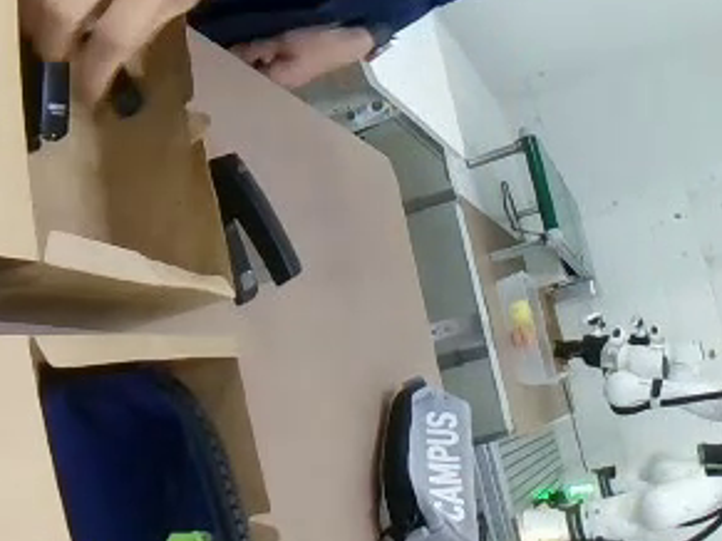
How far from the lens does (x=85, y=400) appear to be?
1.481 ft

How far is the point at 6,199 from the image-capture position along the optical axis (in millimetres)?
366

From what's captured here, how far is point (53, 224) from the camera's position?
52.4 cm

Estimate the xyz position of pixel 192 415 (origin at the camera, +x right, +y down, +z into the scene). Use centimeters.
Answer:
(-8.7, 7.4, 45.3)

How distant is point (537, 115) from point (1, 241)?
12.419 ft

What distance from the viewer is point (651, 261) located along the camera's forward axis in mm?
3641

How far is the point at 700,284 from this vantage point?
353.6 centimetres

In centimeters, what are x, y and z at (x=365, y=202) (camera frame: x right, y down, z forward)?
(0.5, -8.5, 112.4)

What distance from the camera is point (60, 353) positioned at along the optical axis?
1.247 feet

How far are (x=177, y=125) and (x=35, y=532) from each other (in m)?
0.31

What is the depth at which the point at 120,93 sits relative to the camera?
0.58 metres

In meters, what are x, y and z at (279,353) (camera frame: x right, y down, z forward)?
(-0.071, 0.071, 0.770)

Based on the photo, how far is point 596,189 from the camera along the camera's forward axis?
3777 millimetres

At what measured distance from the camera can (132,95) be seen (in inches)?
22.95
